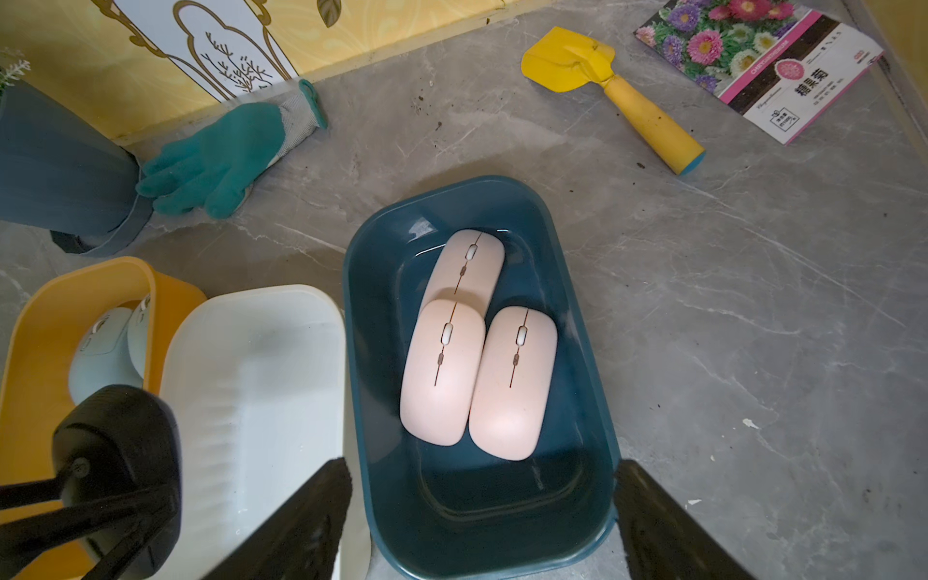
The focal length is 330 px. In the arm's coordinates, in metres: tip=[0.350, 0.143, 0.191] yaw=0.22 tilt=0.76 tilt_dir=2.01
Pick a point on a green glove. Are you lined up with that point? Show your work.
Green glove: at (221, 156)
Where the gripper would land if lowered straight down: (514, 423)
Offset right in the image ≈ -0.324 m
Offset up in the image ≈ 0.257 m
Image right, in the arm's axes = (cos(yaw), sin(yaw)) = (cos(0.22), sin(0.22)) = (0.976, 0.218)
Image up, in the arm's axes = (-sin(yaw), cos(yaw)) = (-0.218, 0.976)
Move = offset right · image right + offset up · image up = -0.324 · (0.976, 0.218) + 0.257 · (-0.218, 0.976) = (-0.372, 0.180) m
Goal = tip + move = (0.350, 0.143) + (-0.372, 0.180) = (-0.022, 0.323) m
Length of the move = √((-0.372)² + 0.180²) = 0.413 m
Lined up (within 0.02 m)? 0.413 ≥ 0.02, so no
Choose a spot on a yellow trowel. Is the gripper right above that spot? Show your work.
Yellow trowel: at (646, 114)
Where the gripper would land if lowered straight down: (514, 423)
Offset right in the image ≈ 0.120 m
Offset up in the image ≈ 0.238 m
Image right, in the arm's axes = (cos(yaw), sin(yaw)) = (cos(0.22), sin(0.22)) = (0.976, 0.218)
Image up, in the arm's axes = (-sin(yaw), cos(yaw)) = (-0.218, 0.976)
Move = offset right · image right + offset up · image up = 0.120 · (0.976, 0.218) + 0.238 · (-0.218, 0.976) = (0.065, 0.258) m
Goal = tip + move = (0.350, 0.143) + (0.065, 0.258) = (0.415, 0.401) m
Length of the move = √(0.065² + 0.258²) = 0.266 m
Lined up (within 0.02 m)? 0.266 ≥ 0.02, so no
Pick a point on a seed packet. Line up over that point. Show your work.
Seed packet: at (758, 65)
Where the gripper would land if lowered straight down: (514, 423)
Offset right in the image ≈ 0.228 m
Offset up in the image ≈ 0.292 m
Image right, in the arm's axes = (cos(yaw), sin(yaw)) = (cos(0.22), sin(0.22)) = (0.976, 0.218)
Image up, in the arm's axes = (-sin(yaw), cos(yaw)) = (-0.218, 0.976)
Move = offset right · image right + offset up · image up = 0.228 · (0.976, 0.218) + 0.292 · (-0.218, 0.976) = (0.159, 0.335) m
Goal = tip + move = (0.350, 0.143) + (0.159, 0.335) = (0.509, 0.478) m
Length of the move = √(0.159² + 0.335²) = 0.371 m
Lined up to begin with (within 0.02 m)? 0.371 ≥ 0.02, so no
